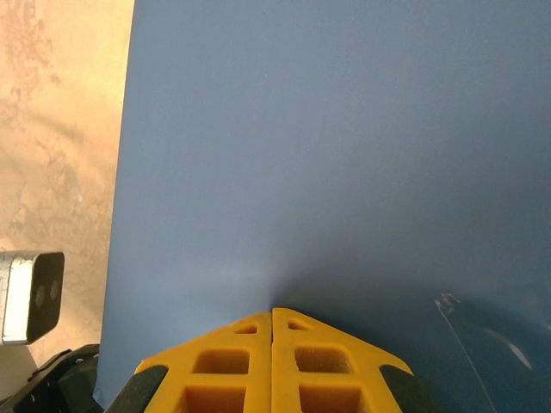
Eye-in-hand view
the spot at [188, 175] z distance from camera	11 centimetres
the spot at [76, 188] z distance from camera	28 centimetres
the spot at [533, 217] z distance from camera	6 centimetres
the spot at [357, 131] z distance from camera	8 centimetres
the spot at [57, 35] z distance from camera	28 centimetres
the spot at [259, 77] z distance from camera	9 centimetres
